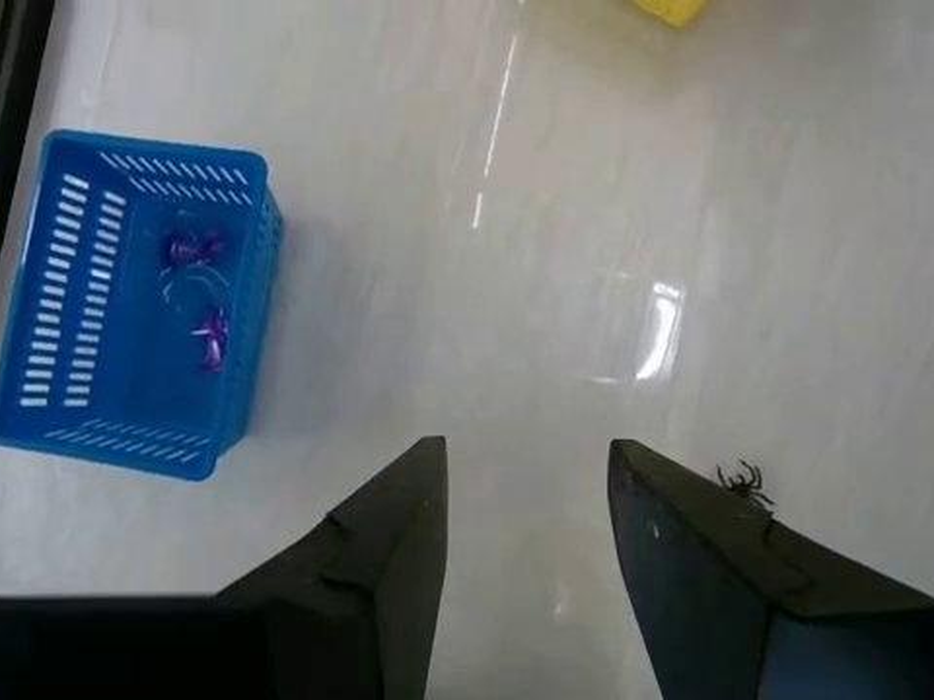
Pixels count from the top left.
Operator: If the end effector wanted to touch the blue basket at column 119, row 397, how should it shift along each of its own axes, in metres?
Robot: left 0.204 metres; down 0.083 metres; forward 0.217 metres
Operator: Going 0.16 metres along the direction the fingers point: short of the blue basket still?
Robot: yes
